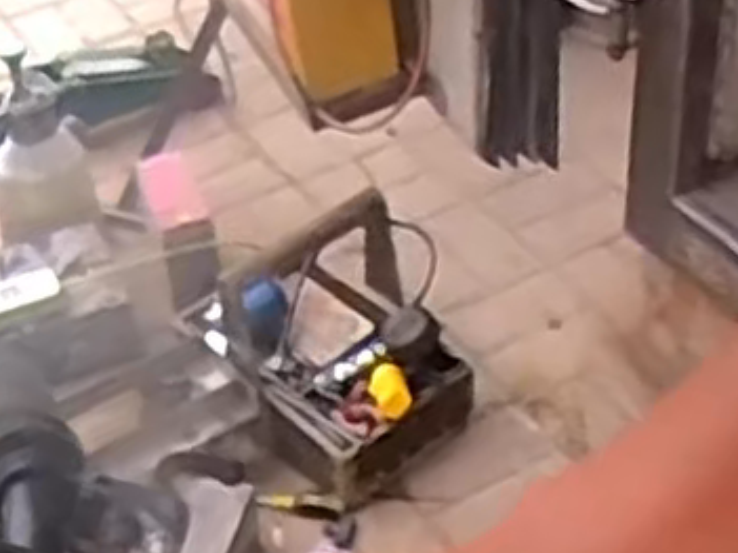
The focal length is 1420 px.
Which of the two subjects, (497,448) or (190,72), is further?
(190,72)

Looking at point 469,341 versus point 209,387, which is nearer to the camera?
point 209,387

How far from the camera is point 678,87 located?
4.737 feet

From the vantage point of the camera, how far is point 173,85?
221.8 centimetres

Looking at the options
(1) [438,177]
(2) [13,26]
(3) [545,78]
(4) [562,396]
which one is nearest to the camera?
(3) [545,78]

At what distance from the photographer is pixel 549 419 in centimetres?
171.3

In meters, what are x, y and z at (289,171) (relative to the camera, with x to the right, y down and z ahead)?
(-0.119, -0.156, 2.105)

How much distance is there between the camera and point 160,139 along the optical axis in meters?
2.21

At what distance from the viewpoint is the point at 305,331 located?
1806 mm

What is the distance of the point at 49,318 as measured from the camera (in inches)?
70.03

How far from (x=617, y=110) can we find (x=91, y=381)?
794mm

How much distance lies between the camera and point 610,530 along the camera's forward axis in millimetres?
307

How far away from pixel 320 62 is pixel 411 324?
33.1 centimetres

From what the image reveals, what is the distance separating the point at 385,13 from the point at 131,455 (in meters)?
0.57

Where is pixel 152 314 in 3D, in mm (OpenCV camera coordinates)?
(-278, 49, 1812)

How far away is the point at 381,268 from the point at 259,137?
0.50 metres

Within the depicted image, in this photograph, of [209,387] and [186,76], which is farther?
[186,76]

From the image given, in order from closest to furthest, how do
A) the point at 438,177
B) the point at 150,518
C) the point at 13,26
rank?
1. the point at 150,518
2. the point at 438,177
3. the point at 13,26

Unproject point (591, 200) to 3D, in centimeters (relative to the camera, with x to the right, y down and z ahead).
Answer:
(31.2, -10.6, 199.2)

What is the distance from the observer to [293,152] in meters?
2.10

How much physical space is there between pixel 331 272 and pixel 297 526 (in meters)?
0.42

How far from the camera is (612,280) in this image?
1.88m

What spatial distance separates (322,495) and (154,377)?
25.1cm
